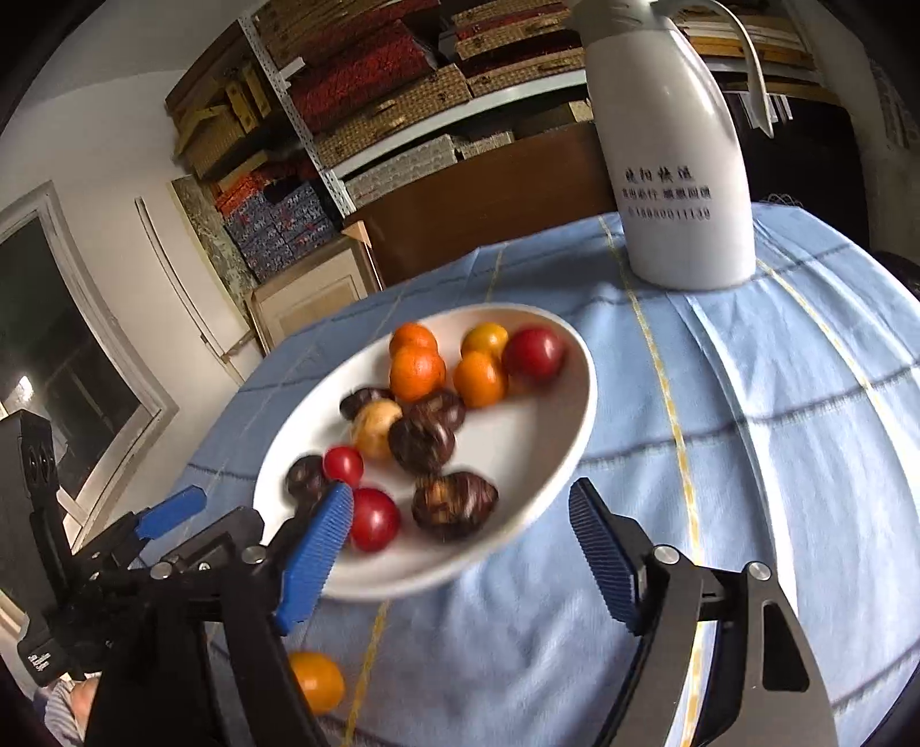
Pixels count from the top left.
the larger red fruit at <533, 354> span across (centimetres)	4
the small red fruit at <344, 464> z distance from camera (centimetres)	22
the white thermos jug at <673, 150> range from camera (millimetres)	188
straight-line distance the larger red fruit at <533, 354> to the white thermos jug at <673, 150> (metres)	0.20
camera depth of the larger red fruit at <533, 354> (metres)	0.21
